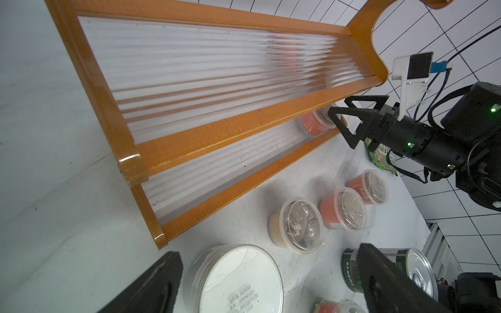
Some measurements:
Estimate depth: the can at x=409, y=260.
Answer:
27.1 centimetres.
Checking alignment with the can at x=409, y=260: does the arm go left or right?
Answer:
Right.
